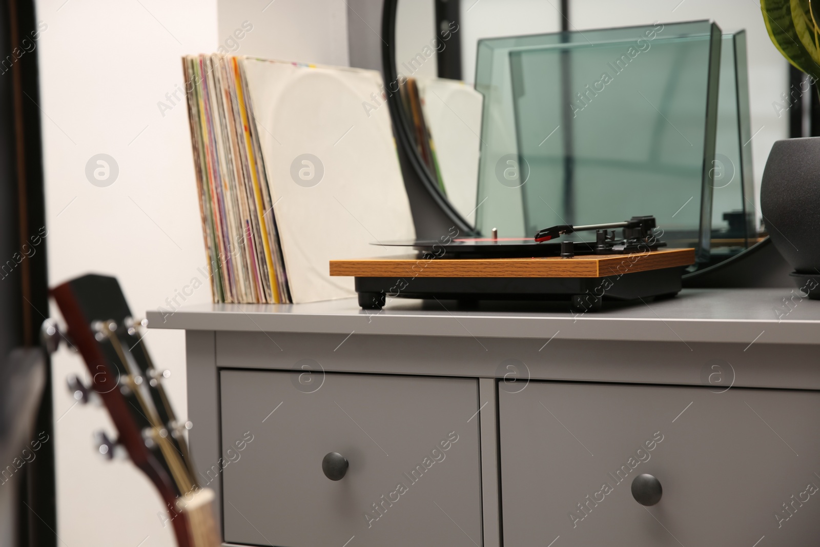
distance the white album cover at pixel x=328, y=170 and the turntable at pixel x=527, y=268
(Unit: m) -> About 0.430 metres, straight-line.
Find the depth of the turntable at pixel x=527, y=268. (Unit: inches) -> Looks like 46.9 inches.
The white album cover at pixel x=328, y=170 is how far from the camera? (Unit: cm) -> I'd estimate 151.7 centimetres.
